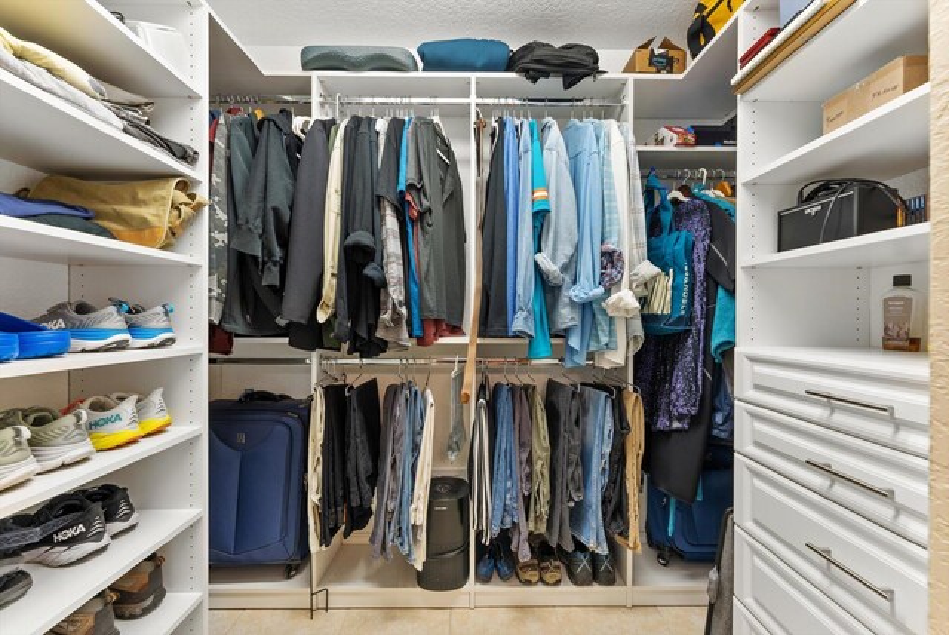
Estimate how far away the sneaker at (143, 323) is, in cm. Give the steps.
Edge pixels: (114, 306), (172, 306)
Real span across the line of sight ≈ 16.7 cm
Apparent span = 172 - 114 = 58 px
Focal length ≈ 400 px
Depth = focal length · real span / apparent span = 400 · 16.7 / 58 = 115.2 cm
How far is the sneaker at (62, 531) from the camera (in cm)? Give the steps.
Edge pixels: (0, 556), (104, 515)
Real span across the line of sight ≈ 27.9 cm
Apparent span = √((104 - 0)² + (556 - 515)²) = 112 px
Depth = focal length · real span / apparent span = 400 · 27.9 / 112 = 99.6 cm
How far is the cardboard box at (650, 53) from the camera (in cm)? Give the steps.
Edge pixels: (624, 65), (687, 65)
Real span across the line of sight ≈ 27.1 cm
Apparent span = 687 - 624 = 63 px
Depth = focal length · real span / apparent span = 400 · 27.1 / 63 = 172.1 cm
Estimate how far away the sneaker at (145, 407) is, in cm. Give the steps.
Edge pixels: (116, 399), (161, 387)
Real span across the line of sight ≈ 13.6 cm
Apparent span = √((161 - 116)² + (399 - 387)²) = 47 px
Depth = focal length · real span / apparent span = 400 · 13.6 / 47 = 115.7 cm
